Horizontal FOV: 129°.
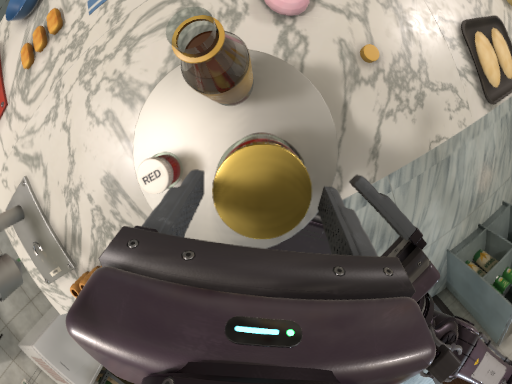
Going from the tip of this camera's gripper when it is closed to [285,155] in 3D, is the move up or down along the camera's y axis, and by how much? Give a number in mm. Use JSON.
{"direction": "up", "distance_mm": 23}

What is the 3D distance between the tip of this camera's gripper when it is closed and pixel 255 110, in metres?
0.132

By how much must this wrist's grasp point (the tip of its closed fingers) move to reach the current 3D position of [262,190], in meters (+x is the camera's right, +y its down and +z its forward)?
(-0.001, 0.000, -0.008)

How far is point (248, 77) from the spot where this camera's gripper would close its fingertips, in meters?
0.093

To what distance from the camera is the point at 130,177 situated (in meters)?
0.373

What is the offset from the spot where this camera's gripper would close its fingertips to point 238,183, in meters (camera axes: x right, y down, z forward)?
(-0.017, -0.004, -0.009)

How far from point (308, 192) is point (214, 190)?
0.214ft

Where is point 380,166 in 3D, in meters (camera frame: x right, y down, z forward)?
(0.220, -0.045, 0.359)

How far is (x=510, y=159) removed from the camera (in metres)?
1.138

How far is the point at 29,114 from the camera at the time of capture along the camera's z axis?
0.332 metres

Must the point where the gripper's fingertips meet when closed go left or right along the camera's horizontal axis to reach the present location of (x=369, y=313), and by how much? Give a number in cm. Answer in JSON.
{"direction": "right", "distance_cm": 2.8}

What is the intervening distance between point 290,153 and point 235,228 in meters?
0.066

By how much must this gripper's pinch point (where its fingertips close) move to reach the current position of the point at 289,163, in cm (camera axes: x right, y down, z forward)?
(1.7, -1.8, -1.4)

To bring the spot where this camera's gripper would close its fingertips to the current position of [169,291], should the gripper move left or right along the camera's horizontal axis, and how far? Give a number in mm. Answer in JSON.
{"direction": "left", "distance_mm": 29}

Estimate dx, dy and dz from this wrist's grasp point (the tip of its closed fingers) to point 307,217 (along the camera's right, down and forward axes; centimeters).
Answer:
(6.3, 3.5, 12.9)

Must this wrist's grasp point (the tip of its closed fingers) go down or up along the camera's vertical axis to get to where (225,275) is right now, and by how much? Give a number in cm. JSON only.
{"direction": "down", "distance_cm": 2.6}

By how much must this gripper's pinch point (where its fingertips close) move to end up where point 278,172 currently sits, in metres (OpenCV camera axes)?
(0.010, -0.012, -0.012)

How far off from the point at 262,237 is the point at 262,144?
67mm

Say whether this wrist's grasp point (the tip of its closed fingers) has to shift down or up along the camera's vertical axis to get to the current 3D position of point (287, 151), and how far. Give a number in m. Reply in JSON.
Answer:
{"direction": "up", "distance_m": 0.025}

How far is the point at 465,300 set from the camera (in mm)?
1176
